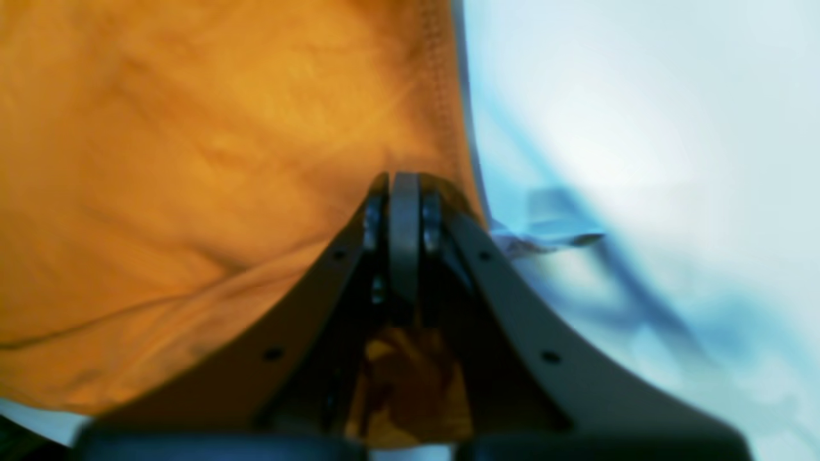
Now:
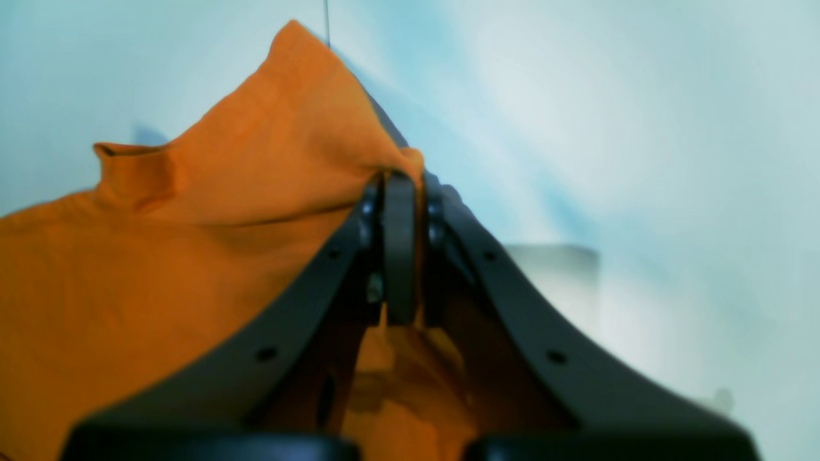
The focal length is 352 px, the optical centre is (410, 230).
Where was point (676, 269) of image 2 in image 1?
out of view
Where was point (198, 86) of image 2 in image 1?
out of view
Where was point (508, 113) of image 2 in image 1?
out of view
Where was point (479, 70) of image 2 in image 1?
out of view
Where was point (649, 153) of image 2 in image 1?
out of view
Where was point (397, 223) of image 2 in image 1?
moved
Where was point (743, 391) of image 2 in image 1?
out of view
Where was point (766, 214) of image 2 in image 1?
out of view
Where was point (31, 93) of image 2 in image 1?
out of view
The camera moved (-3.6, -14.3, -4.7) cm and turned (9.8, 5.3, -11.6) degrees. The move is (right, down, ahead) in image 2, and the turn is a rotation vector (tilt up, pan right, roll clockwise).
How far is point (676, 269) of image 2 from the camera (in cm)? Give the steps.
Match in image 1: out of view, so can't triangulate
Depth: about 13.5 cm
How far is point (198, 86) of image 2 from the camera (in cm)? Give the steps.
Match in image 1: out of view, so can't triangulate
Depth: about 18.3 cm
